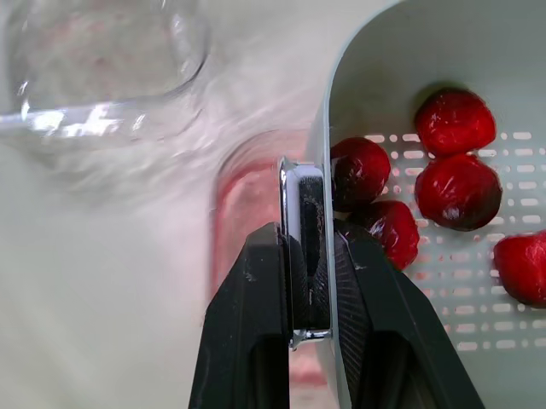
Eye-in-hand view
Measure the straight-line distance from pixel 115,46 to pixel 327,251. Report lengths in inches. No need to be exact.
11 in or so.
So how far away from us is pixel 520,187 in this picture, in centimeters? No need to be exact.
Pixel 520,187 sits about 15 cm away.
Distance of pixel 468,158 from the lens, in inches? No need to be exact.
It's 5 in away.
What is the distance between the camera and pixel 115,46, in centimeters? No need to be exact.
Roughly 26 cm from the viewpoint.
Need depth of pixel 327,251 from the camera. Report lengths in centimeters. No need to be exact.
I'd say 8 cm.
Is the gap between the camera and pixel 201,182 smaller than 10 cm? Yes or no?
no
